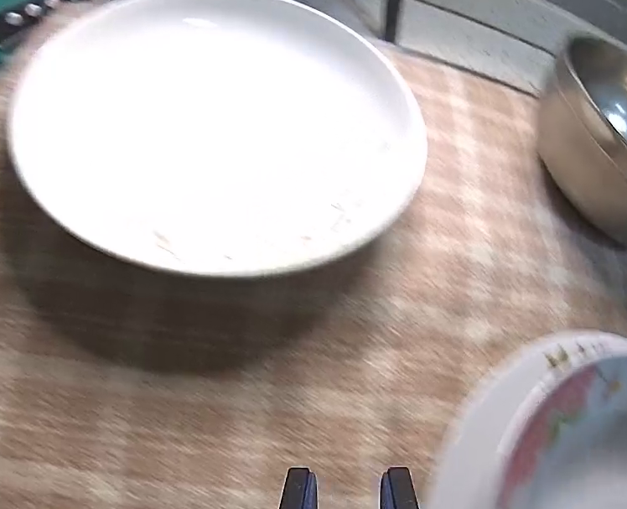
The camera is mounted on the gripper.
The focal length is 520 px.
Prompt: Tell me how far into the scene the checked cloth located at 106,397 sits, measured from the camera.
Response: 168 millimetres.

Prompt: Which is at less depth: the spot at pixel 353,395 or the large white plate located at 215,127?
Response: The spot at pixel 353,395.

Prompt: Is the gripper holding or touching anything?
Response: No, its two tips are apart with nothing visible between them.

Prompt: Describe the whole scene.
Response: Several dishes sit on or above a brown and cream checked surface. A white plate is at the upper left, a shiny metal bowl is at the right edge, and flower-patterned dishware is in the lower right corner. Two dark gripper tips show at the bottom edge.

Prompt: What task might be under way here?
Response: Possibly handling or sorting dishes

